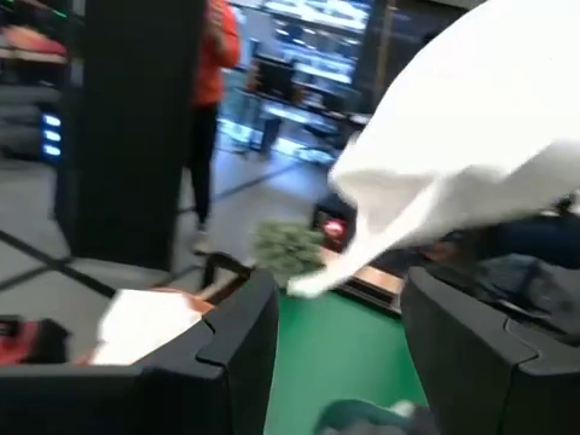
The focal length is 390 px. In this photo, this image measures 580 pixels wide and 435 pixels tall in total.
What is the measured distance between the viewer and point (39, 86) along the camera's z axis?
3.375 m

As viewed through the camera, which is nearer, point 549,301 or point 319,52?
point 549,301

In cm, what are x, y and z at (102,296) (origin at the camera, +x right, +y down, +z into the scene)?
(-94.7, 40.0, 199.1)

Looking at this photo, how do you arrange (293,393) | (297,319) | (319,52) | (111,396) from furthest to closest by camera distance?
1. (319,52)
2. (297,319)
3. (293,393)
4. (111,396)

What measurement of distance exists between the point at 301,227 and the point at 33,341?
87.8cm

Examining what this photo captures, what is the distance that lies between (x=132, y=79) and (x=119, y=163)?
0.435 metres

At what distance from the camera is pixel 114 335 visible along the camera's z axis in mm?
426

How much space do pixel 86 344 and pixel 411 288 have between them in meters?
1.898

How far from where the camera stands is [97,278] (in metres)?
2.119

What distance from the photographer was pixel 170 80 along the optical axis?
1889 millimetres

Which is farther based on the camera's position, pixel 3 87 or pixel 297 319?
pixel 3 87

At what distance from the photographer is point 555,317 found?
269.0 cm

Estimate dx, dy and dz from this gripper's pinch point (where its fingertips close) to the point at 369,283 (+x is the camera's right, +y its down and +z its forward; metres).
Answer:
(0.167, 0.130, 0.773)

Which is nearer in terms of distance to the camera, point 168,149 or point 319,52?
point 168,149

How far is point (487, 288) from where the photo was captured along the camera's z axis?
271.8 cm

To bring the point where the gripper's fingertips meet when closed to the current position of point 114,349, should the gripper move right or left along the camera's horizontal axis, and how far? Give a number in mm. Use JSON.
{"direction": "left", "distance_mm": 199}

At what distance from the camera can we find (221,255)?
78.4 cm

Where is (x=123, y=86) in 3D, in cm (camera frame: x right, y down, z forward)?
(-79.4, -62.7, 189.4)

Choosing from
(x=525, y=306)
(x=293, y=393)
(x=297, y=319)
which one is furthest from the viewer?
(x=525, y=306)

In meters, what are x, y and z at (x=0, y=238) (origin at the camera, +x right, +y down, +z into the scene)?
(-1.661, 0.122, 2.276)

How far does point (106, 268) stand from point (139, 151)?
0.702 m

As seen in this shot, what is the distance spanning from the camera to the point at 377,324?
0.756 metres

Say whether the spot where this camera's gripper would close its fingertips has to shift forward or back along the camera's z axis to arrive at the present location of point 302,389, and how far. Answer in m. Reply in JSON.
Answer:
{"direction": "forward", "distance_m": 0.456}

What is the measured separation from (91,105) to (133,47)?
0.356m

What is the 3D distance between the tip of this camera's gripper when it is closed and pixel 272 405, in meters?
0.483

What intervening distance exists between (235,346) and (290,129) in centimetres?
493.6

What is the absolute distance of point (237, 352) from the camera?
0.064 metres
